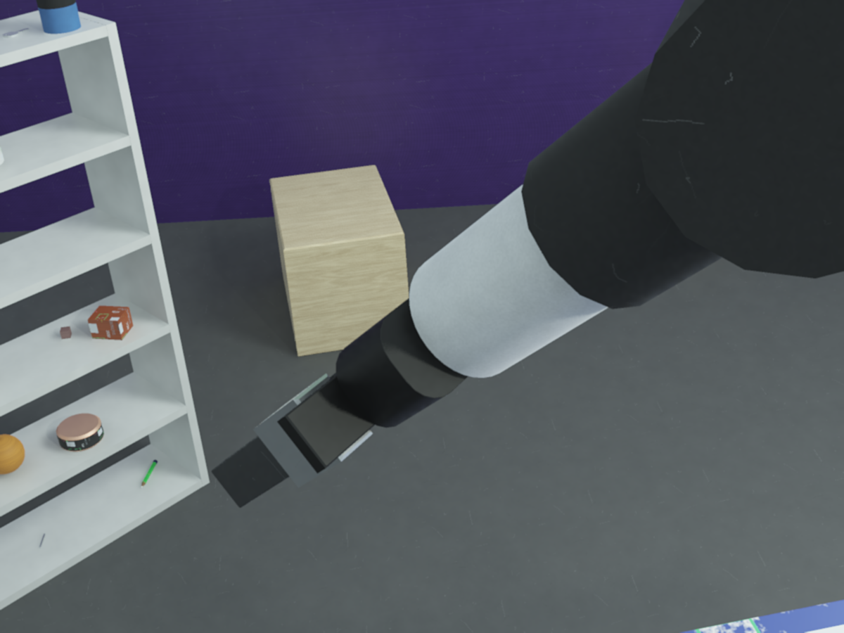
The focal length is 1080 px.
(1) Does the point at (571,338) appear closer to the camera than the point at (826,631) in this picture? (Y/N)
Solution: N
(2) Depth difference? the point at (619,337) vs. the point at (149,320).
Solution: about 0.59 m
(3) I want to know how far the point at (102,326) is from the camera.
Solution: about 2.02 m
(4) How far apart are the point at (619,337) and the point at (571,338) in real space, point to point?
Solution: about 0.12 m
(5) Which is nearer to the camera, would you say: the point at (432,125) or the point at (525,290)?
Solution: the point at (525,290)
